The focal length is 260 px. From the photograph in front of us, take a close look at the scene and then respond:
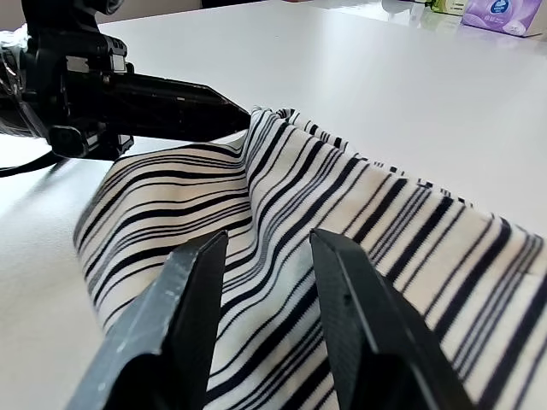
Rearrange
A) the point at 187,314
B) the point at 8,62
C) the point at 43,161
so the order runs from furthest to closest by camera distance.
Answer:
1. the point at 43,161
2. the point at 8,62
3. the point at 187,314

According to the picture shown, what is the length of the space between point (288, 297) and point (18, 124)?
19.6 cm

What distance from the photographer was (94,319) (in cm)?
12.3

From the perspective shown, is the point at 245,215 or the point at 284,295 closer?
the point at 284,295

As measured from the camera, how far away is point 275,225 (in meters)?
0.14

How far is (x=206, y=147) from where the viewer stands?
18.8cm

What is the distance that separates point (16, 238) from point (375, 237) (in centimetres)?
20.9

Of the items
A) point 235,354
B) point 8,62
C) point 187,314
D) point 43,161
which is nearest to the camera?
point 187,314

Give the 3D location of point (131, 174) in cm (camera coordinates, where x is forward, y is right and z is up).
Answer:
(16.0, -8.8, 2.8)

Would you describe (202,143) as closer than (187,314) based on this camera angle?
No

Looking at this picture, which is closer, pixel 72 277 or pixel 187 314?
pixel 187 314

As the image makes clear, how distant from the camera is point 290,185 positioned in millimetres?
149

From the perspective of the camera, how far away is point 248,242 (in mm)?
140

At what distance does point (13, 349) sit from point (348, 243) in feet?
0.51

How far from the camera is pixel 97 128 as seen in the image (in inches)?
6.54

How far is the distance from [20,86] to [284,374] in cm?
20.5

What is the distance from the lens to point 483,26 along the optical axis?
1.671ft

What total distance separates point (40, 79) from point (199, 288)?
16.5cm

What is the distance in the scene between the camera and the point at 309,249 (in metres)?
0.12

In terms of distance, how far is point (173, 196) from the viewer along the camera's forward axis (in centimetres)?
15.8

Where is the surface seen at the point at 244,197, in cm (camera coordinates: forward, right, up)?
(16.7, -1.9, 1.4)

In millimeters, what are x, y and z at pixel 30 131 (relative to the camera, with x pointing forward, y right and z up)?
(161, -153, 56)

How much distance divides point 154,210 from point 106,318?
0.06 metres
